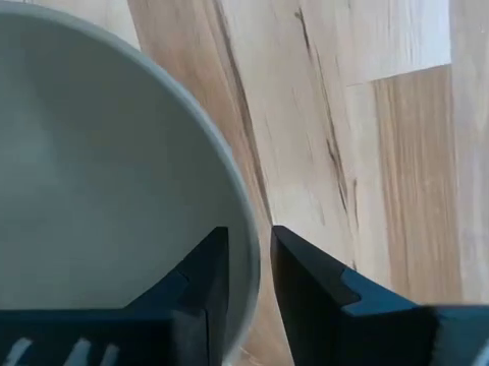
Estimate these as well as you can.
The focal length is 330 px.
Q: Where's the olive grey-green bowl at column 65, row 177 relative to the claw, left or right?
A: Left
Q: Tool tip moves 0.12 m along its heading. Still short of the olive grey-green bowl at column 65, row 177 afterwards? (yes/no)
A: No
